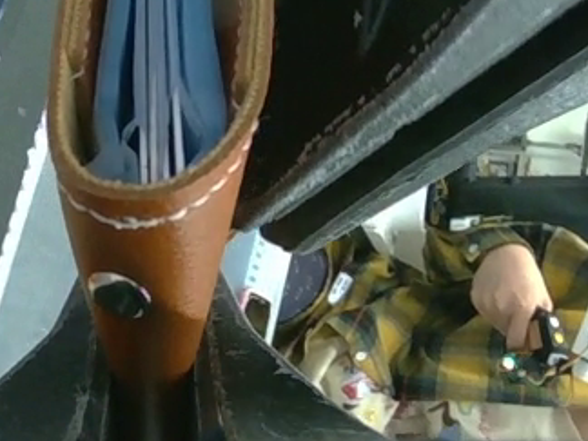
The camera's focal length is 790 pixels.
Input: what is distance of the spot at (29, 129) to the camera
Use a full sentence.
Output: Relative to the camera, the spot at (29, 129) sits at a depth of 365 millimetres.
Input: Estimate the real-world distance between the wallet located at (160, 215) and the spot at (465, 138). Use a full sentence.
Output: The wallet located at (160, 215) and the spot at (465, 138) sit about 65 millimetres from each other.
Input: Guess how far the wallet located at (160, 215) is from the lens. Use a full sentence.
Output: From the lens, the wallet located at (160, 215) is about 71 millimetres away.
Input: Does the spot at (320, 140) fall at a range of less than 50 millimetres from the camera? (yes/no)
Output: No.
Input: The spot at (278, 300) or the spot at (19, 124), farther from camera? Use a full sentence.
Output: Looking at the spot at (278, 300) and the spot at (19, 124), the one further back is the spot at (278, 300).
